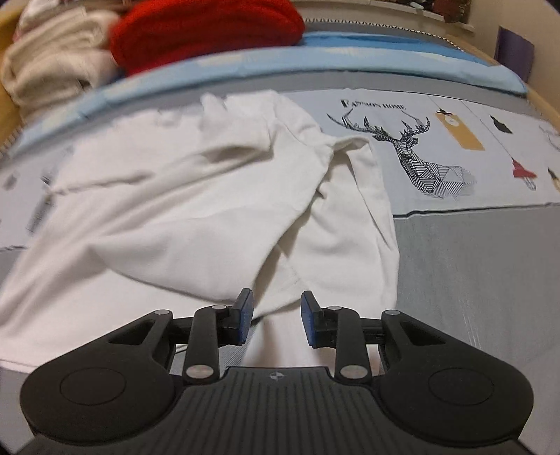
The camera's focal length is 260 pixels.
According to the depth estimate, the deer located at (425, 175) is 12 inches from the camera.
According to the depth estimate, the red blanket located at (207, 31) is 22 inches from the camera.
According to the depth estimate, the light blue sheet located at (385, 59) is 21 inches from the camera.
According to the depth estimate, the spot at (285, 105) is 14 inches from the camera.
